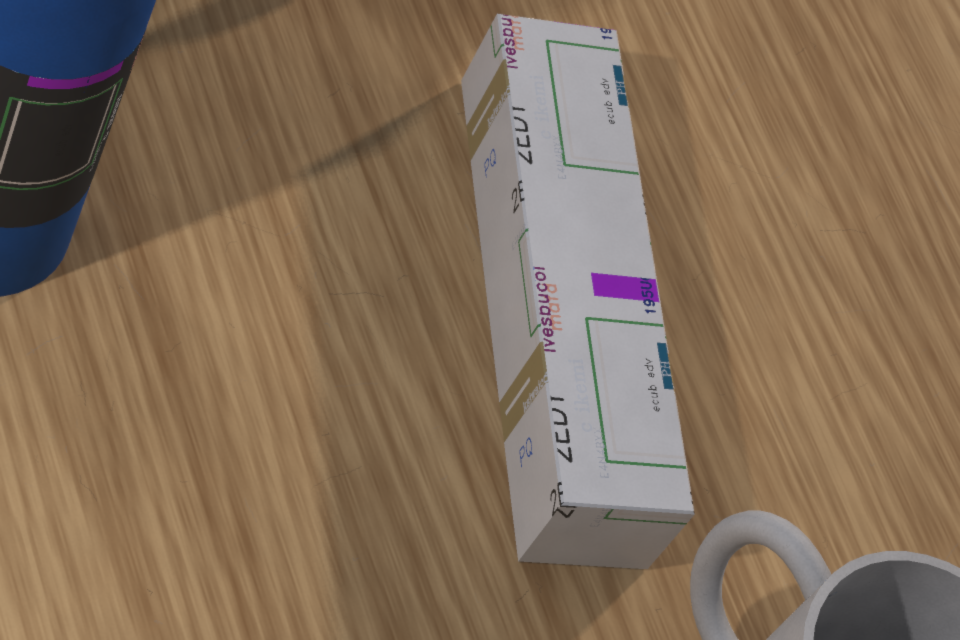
For the log: distance between the box located at (573, 299) and the point at (669, 444)? Answer: approx. 0.058 meters
For the log: distance between the point at (617, 549) and the point at (229, 258)? Answer: approx. 0.159 meters
For the log: distance between the point at (4, 3) and the point at (69, 214)? Answer: approx. 0.110 meters
For the log: distance between the point at (665, 201) and the point at (20, 80)? Answer: approx. 0.283 meters
Can you tell how far the box located at (573, 299) is from the camera? Answer: approx. 0.798 meters
Check which of the point at (4, 3) and the point at (669, 444) is farther from the camera. Answer: the point at (669, 444)
Of the point at (20, 80) and the point at (617, 549), which is a longer way from the camera? Answer: the point at (617, 549)
